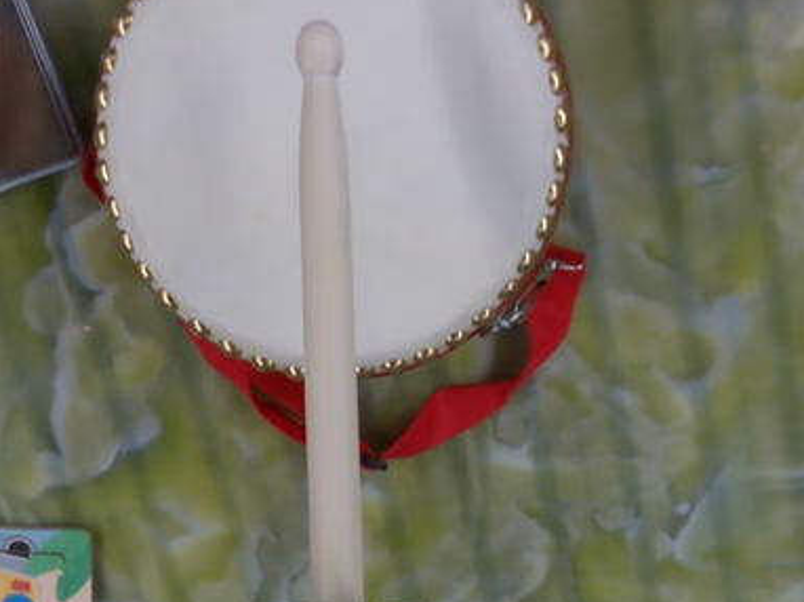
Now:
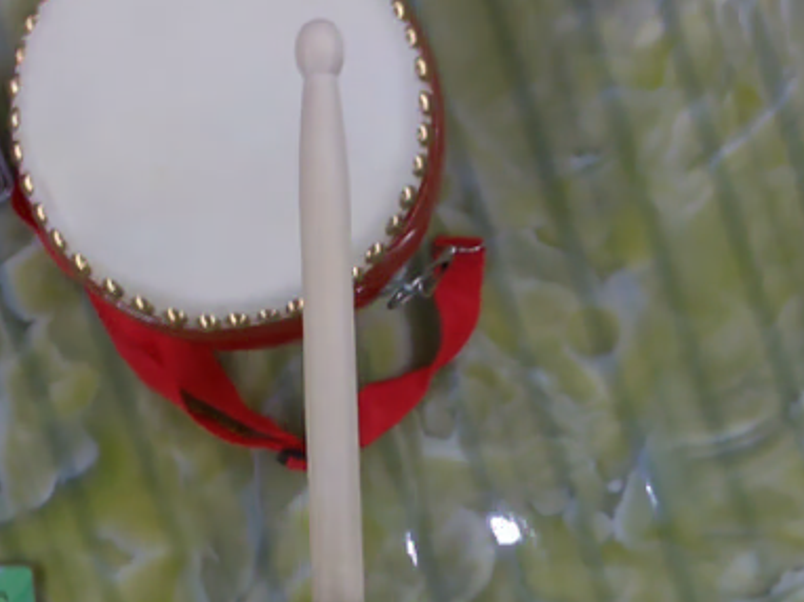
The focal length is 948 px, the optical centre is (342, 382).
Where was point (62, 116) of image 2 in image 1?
[155, 140]
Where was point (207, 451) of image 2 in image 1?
[271, 437]
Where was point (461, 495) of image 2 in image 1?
[524, 502]
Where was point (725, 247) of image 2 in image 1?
out of view
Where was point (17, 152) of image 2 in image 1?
[103, 172]
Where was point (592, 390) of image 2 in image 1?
[675, 414]
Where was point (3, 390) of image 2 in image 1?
[65, 358]
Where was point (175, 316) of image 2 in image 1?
[264, 363]
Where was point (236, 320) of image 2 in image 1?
hidden
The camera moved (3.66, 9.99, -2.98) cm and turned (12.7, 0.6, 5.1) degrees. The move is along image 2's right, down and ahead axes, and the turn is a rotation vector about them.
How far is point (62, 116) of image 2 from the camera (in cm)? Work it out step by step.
Match in image 1: (155, 140)
Lens distortion: small
Corrected for the turn = (155, 140) rotated by (-12.7, -0.6, -5.1) degrees = (139, 372)
Disparity in y = 372 - 116 = 256 px
Pixels from centre = 372 - 382 = -10 px
Depth = (focal length * move down - pixels from centre * move ahead) / disparity = (948 * 9.99 - (-10) * (-2.98)) / 256 = (9470.52 - 29.8) / 256 = 9440.72 / 256 = 36.9 cm
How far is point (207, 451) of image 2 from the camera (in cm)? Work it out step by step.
Match in image 1: (271, 437)
Lens distortion: small
Corrected for the turn = (271, 437) rotated by (-12.7, -0.6, -5.1) degrees = (273, 661)
Disparity in y = 661 - 451 = 210 px
Pixels from centre = 661 - 382 = 279 px
Depth = (focal length * move down - pixels from centre * move ahead) / disparity = (948 * 9.99 - 279 * (-2.98)) / 210 = (9470.52 - (-831.42)) / 210 = 10301.94 / 210 = 49.1 cm
